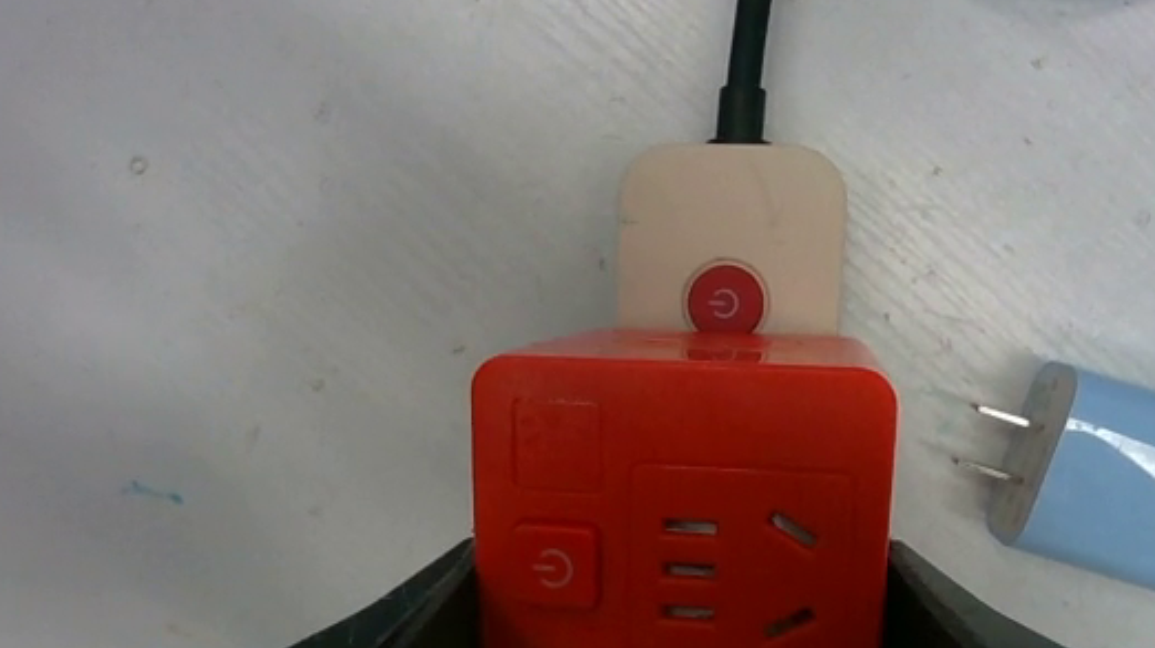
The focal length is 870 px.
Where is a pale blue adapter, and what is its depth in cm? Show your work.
Position in the image: (1125, 481)
Endpoints: (1081, 568), (1136, 386)
Size in the image = sqrt((1136 - 1081)**2 + (568 - 386)**2) = 190 px
Real size ~ 4.0 cm
Depth = focal length * real size / size in the image = 870 * 4.0 / 190 = 18.3 cm
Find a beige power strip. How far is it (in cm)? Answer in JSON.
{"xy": [711, 211], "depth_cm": 17.3}
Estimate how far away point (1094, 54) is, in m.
0.19
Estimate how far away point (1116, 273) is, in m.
0.20
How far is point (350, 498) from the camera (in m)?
0.22
